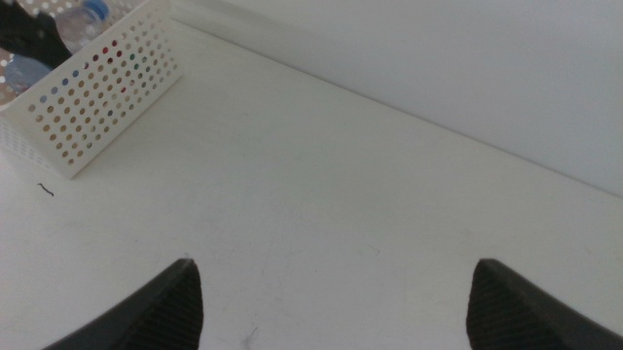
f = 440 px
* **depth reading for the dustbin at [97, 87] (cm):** 54.0
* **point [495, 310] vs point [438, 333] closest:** point [495, 310]
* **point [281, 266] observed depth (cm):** 50.6
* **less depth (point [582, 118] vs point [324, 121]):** point [582, 118]
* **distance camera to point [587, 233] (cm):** 52.1
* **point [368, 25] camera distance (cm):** 56.9
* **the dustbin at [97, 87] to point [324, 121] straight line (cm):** 29.9
